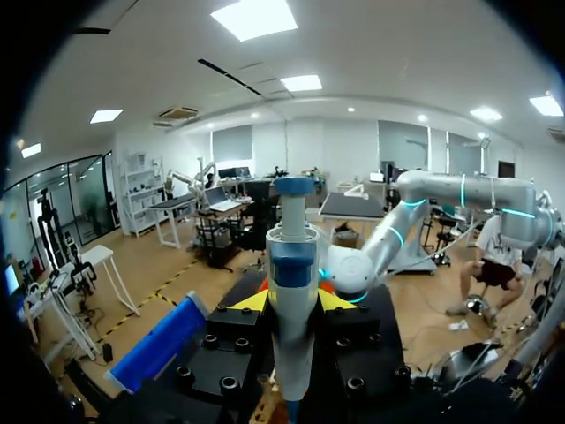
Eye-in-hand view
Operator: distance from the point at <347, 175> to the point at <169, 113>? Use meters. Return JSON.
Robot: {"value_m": 4.71}
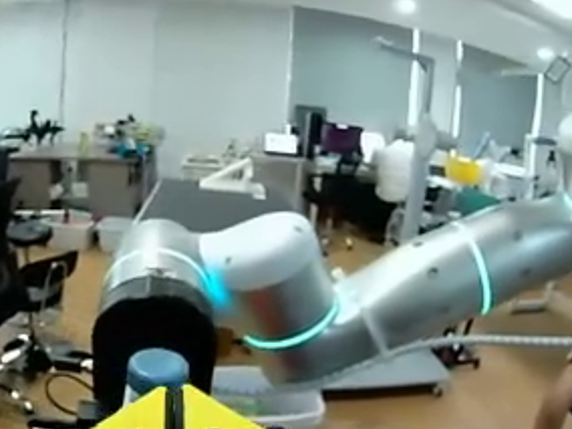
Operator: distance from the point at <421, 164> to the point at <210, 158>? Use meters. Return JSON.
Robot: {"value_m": 2.08}
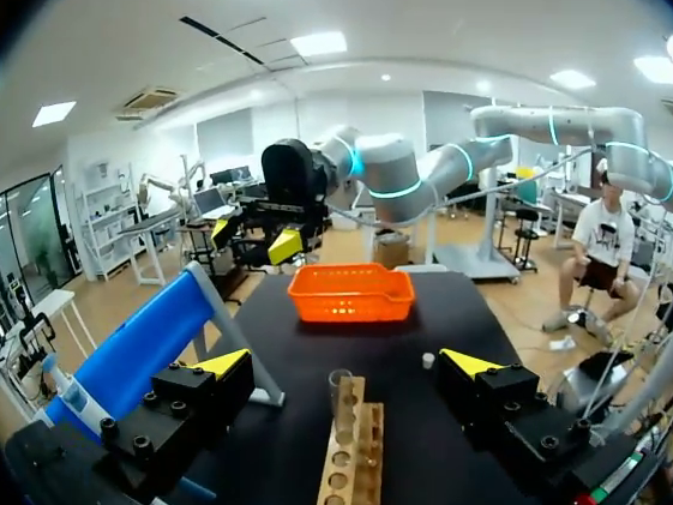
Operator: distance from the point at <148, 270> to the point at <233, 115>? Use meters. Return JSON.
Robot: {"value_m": 4.01}
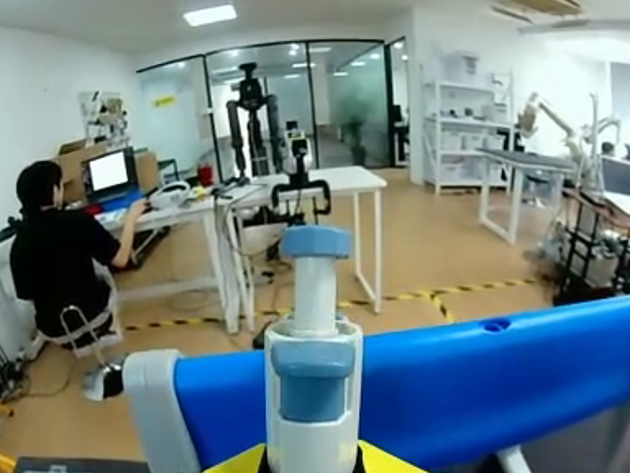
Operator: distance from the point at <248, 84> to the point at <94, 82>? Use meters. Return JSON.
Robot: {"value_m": 2.34}
